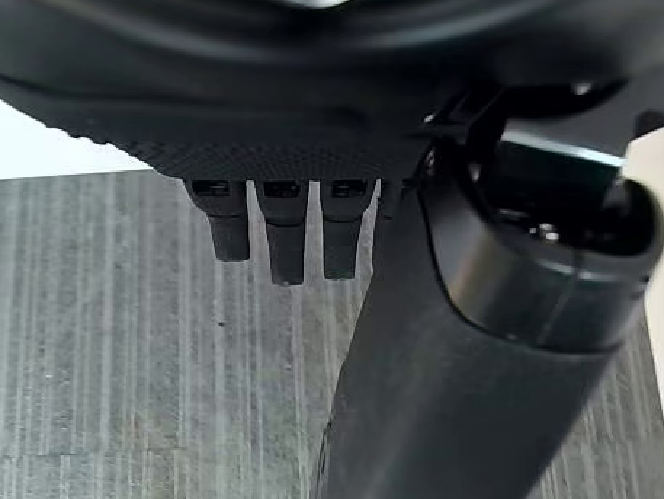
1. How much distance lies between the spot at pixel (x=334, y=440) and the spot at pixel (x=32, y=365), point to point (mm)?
567 mm.
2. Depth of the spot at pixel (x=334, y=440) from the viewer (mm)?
95 mm.
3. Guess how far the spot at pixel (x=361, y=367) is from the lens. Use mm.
82 mm.
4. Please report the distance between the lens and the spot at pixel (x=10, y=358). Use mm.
521 mm.
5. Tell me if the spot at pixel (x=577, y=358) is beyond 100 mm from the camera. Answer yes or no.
No.
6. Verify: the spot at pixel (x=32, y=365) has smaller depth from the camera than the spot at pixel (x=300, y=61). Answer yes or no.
No.
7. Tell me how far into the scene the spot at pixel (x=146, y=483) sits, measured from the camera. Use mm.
503 mm.
